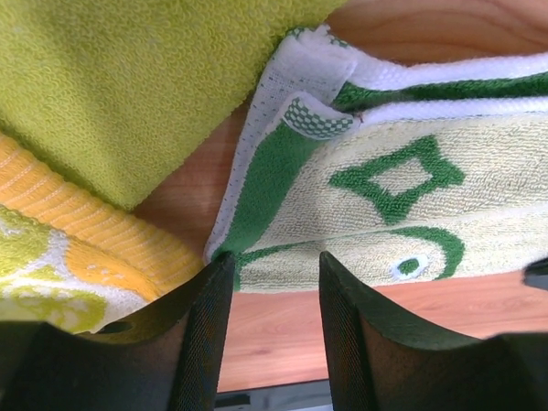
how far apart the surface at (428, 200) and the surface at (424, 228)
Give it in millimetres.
20
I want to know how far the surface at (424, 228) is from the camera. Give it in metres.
0.146
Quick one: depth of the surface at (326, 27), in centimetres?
8.0
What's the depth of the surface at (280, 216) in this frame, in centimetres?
12.6
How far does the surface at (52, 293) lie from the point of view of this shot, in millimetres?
132
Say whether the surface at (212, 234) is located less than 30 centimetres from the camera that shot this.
Yes
